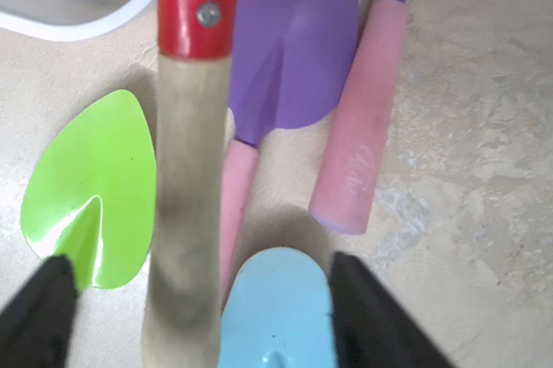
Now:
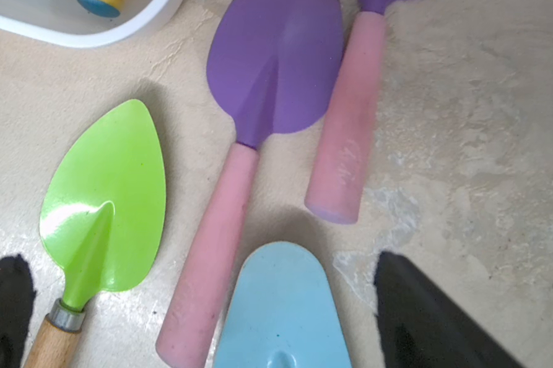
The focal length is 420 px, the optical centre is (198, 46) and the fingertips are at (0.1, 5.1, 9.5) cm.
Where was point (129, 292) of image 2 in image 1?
[118, 289]
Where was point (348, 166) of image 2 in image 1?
[360, 174]
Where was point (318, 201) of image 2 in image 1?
[325, 209]
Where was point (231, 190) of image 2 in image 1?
[228, 190]
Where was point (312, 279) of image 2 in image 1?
[312, 284]
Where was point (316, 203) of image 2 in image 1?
[322, 211]
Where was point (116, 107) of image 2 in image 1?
[103, 98]
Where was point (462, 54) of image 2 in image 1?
[488, 47]
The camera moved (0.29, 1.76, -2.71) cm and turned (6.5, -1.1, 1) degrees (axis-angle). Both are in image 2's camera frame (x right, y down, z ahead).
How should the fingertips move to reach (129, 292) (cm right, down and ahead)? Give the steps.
Match in image 1: (118, 289)
Lens distortion: small
Without the rotation = (118, 289) rotated by (-6.5, 1.1, -1) degrees = (125, 358)
Shift in y = 358 - 292 = 66 px
Pixels from centre = 358 - 46 = 312 px
Depth = (focal length * move down - pixels from centre * move ahead) / shift = (420 * 1.76 - 312 * (-2.71)) / 66 = (739.2 - (-845.52)) / 66 = 1584.72 / 66 = 24.0 cm
Right of the camera ≈ -4.0 cm
Down from the camera ≈ 13.2 cm
Offset = (right, down, depth) - fingertips = (-4.0, 13.2, 24.0) - (0.1, 5.1, 9.5) = (-4.1, 8.1, 14.5) cm
Between the fingers? no
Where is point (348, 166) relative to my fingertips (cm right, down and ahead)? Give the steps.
Match in image 1: (360, 174)
Lens distortion: small
Without the rotation = (360, 174) rotated by (-6.5, 1.1, -1) degrees = (379, 226)
Shift in y = 226 - 166 = 60 px
Pixels from centre = 226 - 46 = 180 px
Depth = (focal length * move down - pixels from centre * move ahead) / shift = (420 * 1.76 - 180 * (-2.71)) / 60 = (739.2 - (-487.8)) / 60 = 1227 / 60 = 20.4 cm
Right of the camera ≈ 7.3 cm
Down from the camera ≈ 5.5 cm
Offset = (right, down, depth) - fingertips = (7.3, 5.5, 20.4) - (0.1, 5.1, 9.5) = (7.2, 0.4, 10.9) cm
Between the fingers? no
